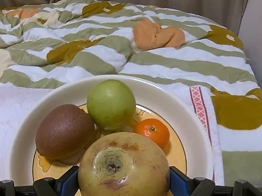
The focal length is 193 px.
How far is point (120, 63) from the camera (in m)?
0.60
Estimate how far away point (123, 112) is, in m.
0.19
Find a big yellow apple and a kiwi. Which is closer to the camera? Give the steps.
Big yellow apple: at (124, 171), depth ≈ 10.6 cm
Kiwi: at (65, 134), depth ≈ 17.3 cm
Depths: 10.6 < 17.3
Answer: big yellow apple
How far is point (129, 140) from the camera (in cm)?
12.0
